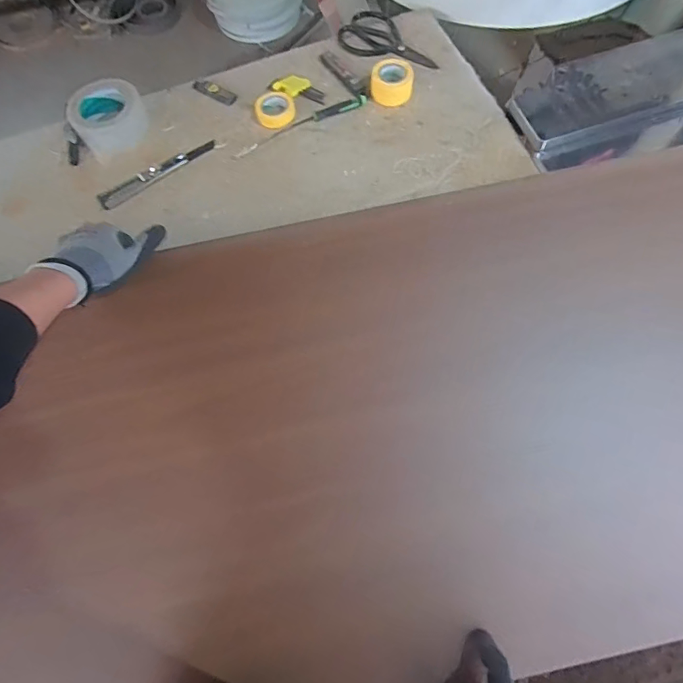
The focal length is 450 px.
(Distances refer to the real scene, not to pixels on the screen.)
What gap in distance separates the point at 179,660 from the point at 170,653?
0.049ft

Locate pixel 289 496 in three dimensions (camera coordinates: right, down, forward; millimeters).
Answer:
(-66, 196, 569)

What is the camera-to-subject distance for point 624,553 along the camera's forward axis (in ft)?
1.84

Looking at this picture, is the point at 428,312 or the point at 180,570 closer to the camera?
the point at 180,570

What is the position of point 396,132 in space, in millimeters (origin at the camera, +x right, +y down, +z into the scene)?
(88, -334, 716)

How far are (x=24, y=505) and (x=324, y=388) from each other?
36.5 cm

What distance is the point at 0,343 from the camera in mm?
373

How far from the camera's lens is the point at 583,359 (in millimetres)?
620

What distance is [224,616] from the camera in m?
0.53

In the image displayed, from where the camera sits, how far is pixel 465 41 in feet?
6.64

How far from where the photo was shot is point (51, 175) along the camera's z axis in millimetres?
706

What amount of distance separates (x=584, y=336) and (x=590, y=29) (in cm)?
103.5

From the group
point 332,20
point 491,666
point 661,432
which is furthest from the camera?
point 332,20

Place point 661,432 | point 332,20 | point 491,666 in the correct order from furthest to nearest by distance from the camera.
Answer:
point 332,20, point 661,432, point 491,666

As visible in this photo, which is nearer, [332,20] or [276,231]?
[276,231]

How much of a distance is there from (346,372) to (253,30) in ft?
6.96

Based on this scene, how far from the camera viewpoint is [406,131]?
0.72m

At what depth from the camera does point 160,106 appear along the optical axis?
2.483ft

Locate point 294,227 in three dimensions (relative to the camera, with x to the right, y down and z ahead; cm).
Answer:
(-6.1, -14.8, 58.6)

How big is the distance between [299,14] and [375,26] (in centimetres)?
160.7

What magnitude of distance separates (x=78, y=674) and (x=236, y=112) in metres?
0.80

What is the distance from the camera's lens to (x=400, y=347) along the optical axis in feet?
2.03

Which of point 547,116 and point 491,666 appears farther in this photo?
point 547,116
